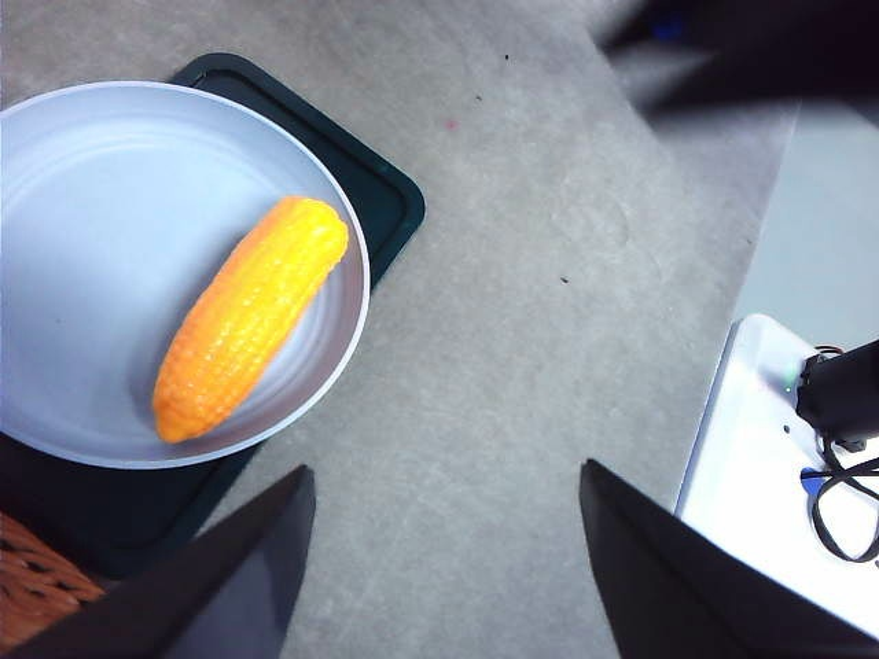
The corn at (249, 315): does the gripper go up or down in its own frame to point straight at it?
Down.
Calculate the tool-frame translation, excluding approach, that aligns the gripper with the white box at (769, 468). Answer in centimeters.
21.7 centimeters right and 16.8 centimeters down.
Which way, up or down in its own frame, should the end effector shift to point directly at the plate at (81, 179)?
Up.
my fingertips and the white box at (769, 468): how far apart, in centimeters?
Roughly 38.0 centimeters.
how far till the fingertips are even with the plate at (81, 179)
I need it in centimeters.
22.7 centimeters forward.
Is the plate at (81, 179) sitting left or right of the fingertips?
Left!
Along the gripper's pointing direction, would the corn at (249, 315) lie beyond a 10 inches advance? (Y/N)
N
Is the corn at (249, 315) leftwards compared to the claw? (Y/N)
Y
